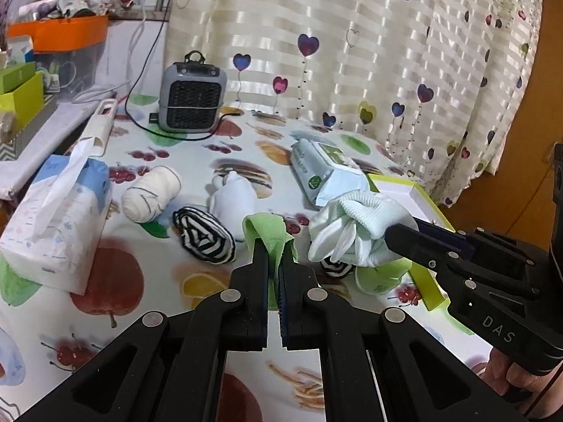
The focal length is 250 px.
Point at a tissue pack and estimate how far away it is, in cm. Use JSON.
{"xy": [326, 173], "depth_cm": 36.2}
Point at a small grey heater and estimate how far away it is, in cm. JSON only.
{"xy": [191, 94], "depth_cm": 40.3}
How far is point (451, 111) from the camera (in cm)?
74.2
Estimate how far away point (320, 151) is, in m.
0.401
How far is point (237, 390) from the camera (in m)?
0.152
